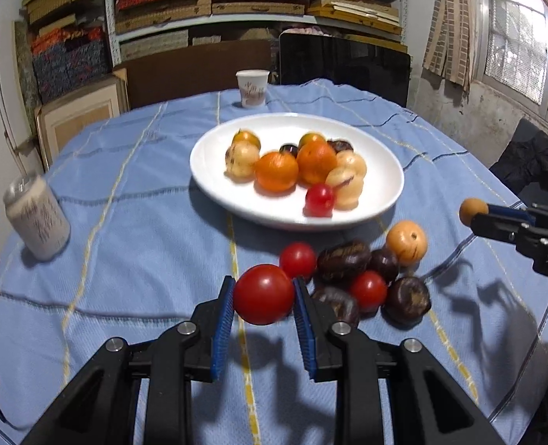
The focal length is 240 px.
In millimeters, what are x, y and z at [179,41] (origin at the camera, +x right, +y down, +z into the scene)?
(-507, -1009, 967)

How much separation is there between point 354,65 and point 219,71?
2.670 feet

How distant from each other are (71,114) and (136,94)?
0.416 metres

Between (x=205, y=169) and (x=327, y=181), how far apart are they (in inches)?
5.23

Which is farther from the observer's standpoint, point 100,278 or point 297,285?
point 100,278

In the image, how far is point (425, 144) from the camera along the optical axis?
0.390 meters

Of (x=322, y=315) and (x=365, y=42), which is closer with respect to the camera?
(x=322, y=315)

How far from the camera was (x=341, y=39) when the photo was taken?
42.20 inches

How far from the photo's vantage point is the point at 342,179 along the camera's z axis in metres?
0.226

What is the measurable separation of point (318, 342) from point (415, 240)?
16.4 centimetres

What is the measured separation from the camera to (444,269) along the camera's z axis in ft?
0.633

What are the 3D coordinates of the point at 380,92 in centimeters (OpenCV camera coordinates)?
(74.8, -89.7, 136.8)

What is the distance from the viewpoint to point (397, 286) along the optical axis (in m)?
0.163

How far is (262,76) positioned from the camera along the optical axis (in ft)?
1.459

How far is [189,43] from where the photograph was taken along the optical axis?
100.7 centimetres

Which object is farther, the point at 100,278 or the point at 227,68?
the point at 227,68

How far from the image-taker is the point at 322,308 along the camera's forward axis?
3.56 inches

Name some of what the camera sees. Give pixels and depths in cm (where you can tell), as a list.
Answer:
- white plate (212, 180)
- tablecloth (130, 201): 25.6 cm
- red tomato (264, 294): 10.3 cm
